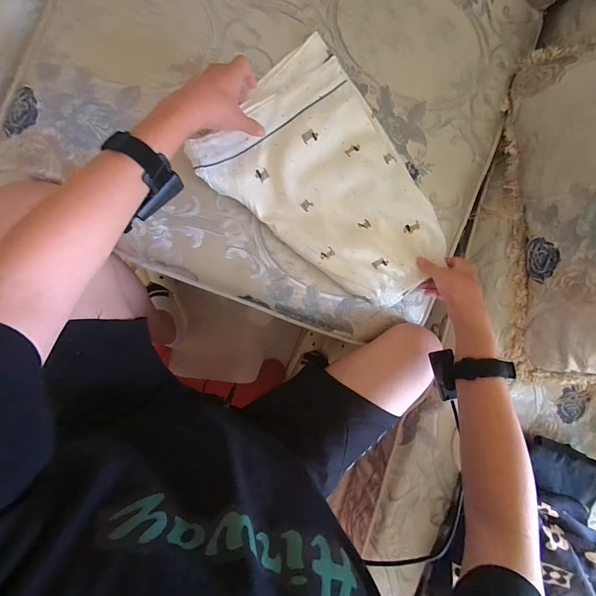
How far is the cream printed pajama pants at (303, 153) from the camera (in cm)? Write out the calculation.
Edge pixels: (251, 92), (420, 283)
Real size: about 39.5 cm
Apparent size = sqrt((420 - 251)^2 + (283 - 92)^2) = 255 px
Focal length: about 310 px
Distance from the camera = focal length * real size / apparent size = 310 * 39.5 / 255 = 48.0 cm
